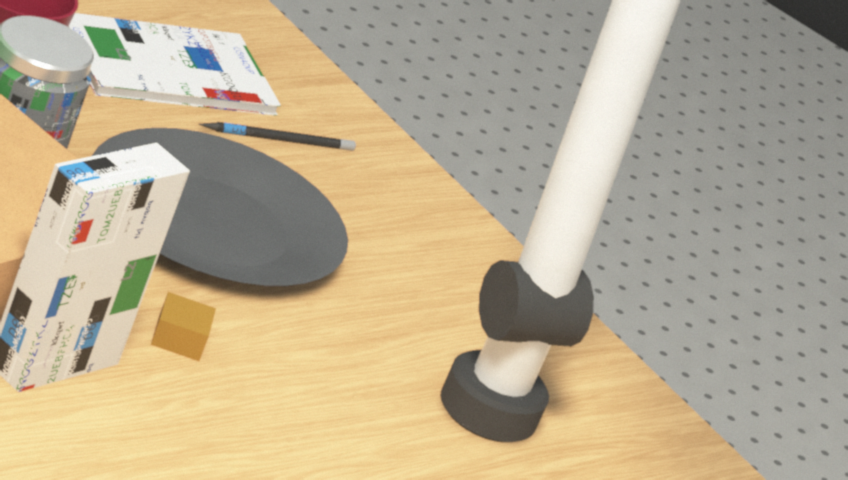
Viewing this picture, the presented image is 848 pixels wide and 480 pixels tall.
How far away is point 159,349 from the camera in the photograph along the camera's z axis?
7.587 ft

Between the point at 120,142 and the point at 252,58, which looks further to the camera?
the point at 252,58

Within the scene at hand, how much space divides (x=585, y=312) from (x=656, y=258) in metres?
2.11

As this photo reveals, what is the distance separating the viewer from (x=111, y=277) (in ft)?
7.22

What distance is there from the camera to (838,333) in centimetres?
443.3

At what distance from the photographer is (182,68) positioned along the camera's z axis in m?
2.67

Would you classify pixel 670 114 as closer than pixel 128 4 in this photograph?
No

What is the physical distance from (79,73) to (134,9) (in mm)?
379

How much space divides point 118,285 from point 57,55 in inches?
9.84

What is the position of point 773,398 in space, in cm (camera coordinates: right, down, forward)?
(47.5, 21.5, 421.2)

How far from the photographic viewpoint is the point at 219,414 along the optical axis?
2.27 m

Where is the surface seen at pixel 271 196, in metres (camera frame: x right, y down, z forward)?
(-0.125, -0.036, 2.545)

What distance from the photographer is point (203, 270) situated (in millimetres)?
2389

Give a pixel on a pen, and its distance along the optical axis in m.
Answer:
(281,135), 2.639 m

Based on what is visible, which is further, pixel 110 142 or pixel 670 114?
pixel 670 114

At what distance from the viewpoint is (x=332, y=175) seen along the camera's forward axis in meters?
2.63

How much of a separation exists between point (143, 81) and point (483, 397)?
46.9cm

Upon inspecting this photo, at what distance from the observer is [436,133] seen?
4513 millimetres

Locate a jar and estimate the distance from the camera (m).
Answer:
[45,72], 2.365 m
